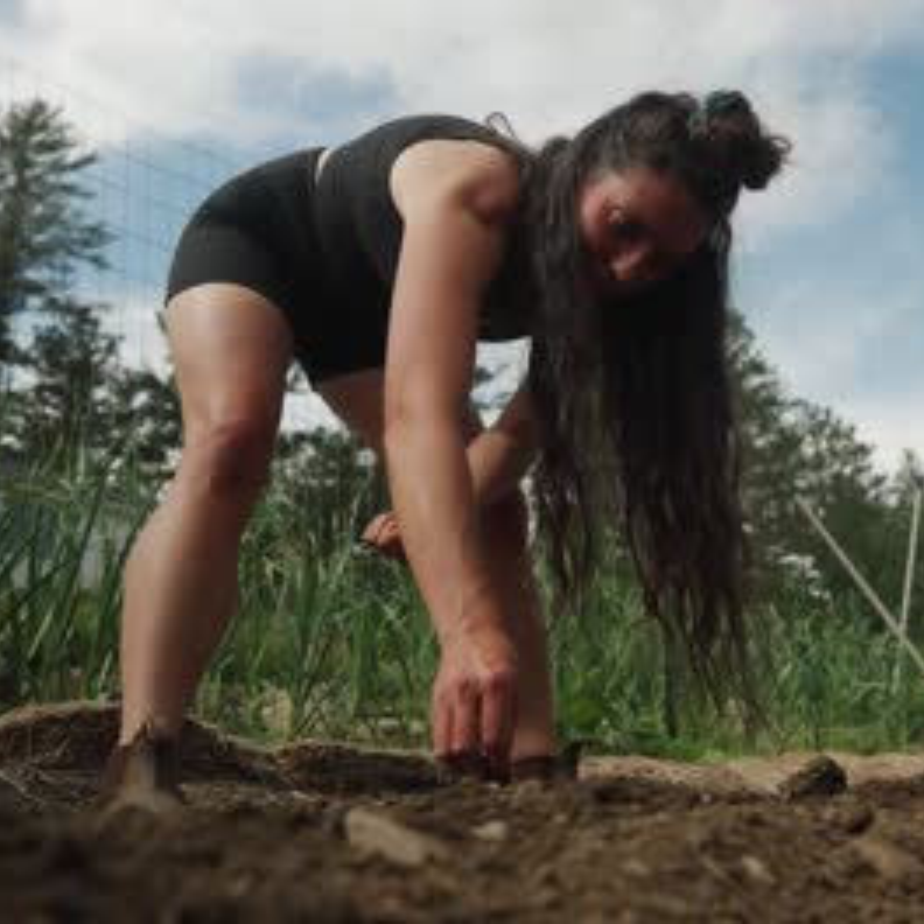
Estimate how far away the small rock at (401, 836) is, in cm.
76.9
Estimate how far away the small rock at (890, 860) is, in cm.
95.0
